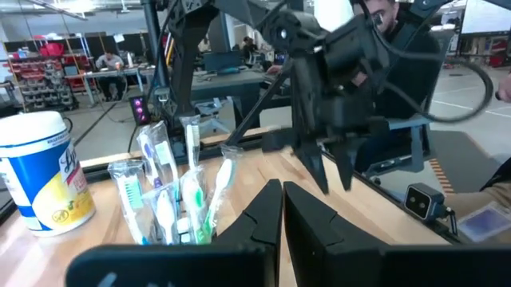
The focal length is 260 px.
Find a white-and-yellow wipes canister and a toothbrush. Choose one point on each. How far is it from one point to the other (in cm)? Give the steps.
White-and-yellow wipes canister: at (41, 172), depth ≈ 42.3 cm
Toothbrush: at (226, 171), depth ≈ 27.3 cm
Gap across the image ≈ 32.5 cm
Depth gap = 42.3 - 27.3 = 15.0 cm
Straight-line distance = √(gap across the image² + depth gap²) = √(32.5² + 15.0²) = 35.8 cm
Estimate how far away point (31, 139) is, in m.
0.406
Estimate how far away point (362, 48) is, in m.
0.323
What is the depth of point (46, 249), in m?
0.435
